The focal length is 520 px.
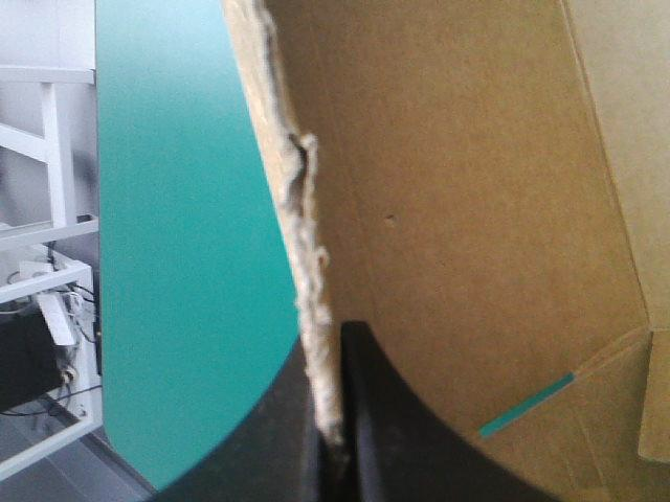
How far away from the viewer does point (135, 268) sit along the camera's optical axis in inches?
22.80

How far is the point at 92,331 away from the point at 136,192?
6.938 feet

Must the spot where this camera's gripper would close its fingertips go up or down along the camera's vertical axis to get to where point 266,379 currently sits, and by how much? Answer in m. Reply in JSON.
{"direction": "down", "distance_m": 0.108}

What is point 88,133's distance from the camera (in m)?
2.294

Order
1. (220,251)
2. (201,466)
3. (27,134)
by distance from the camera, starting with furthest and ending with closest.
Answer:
(27,134)
(220,251)
(201,466)

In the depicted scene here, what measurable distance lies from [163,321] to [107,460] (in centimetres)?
224.1

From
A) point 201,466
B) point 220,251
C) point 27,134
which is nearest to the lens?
point 201,466

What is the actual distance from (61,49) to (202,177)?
2.344 metres

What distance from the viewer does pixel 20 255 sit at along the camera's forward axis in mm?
2715

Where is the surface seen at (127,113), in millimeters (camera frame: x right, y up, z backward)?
(-207, 114, -529)

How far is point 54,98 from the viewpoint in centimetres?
211.2

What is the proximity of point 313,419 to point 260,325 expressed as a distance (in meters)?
0.393

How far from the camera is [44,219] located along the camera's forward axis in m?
2.708

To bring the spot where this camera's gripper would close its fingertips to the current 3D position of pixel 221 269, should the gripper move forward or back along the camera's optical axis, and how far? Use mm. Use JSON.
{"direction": "forward", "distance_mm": 361}

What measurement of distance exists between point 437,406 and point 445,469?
10.4 cm

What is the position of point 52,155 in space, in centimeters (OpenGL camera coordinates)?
(-116.8, 29.5, -219.6)

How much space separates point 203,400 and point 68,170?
2.011 metres

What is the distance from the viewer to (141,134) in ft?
1.707

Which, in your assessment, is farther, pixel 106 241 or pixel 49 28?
pixel 49 28

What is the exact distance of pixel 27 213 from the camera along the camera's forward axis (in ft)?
9.270

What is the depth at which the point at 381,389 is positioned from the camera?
0.283 feet

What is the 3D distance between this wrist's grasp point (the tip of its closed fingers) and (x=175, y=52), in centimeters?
41.3

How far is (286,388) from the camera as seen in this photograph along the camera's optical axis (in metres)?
0.088

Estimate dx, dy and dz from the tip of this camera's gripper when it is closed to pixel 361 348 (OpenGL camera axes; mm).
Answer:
(4, 7, 19)

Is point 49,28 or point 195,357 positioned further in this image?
point 49,28

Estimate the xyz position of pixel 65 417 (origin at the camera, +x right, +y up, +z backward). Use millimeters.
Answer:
(-1336, -971, -2634)
